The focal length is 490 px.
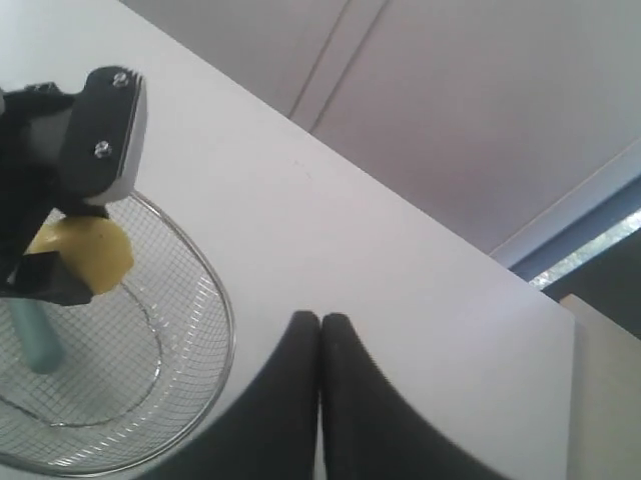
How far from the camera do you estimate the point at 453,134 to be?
3.414 feet

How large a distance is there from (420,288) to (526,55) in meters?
0.530

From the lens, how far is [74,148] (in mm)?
212

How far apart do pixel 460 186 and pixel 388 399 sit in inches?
42.70

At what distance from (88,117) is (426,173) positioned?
97.5 cm

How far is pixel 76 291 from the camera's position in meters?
0.240

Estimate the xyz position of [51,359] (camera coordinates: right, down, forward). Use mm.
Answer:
(-203, 107, 378)

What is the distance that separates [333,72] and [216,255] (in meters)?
0.664

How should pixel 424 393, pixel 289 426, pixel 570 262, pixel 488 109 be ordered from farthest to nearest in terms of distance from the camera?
pixel 570 262 → pixel 488 109 → pixel 424 393 → pixel 289 426

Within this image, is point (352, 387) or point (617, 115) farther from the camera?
point (617, 115)

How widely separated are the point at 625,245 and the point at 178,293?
2.801 feet

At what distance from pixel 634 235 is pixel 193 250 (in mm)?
847

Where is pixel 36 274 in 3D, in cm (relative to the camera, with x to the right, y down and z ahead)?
(-12.6, 2.5, 22.2)

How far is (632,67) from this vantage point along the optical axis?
32.86 inches

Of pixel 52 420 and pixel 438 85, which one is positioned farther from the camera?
pixel 438 85

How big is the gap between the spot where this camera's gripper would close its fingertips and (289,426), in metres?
0.048

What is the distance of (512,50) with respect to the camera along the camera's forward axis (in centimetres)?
89.5

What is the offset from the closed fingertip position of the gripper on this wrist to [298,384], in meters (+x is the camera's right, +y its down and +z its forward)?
(-0.005, -0.005, -0.035)

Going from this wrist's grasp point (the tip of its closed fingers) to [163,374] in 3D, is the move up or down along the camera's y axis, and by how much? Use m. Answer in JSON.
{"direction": "down", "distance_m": 0.098}

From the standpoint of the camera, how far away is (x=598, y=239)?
1050mm

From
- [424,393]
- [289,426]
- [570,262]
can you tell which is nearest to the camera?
[289,426]

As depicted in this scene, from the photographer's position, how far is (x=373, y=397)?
8.0cm

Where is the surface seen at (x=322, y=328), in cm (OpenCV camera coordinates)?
(0.1, 2.4, 10.9)

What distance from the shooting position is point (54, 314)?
419 millimetres

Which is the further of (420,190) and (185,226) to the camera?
(420,190)

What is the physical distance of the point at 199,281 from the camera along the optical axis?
1.434 ft

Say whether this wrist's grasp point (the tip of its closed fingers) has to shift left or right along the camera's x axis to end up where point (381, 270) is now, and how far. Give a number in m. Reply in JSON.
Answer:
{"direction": "right", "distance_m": 0.074}
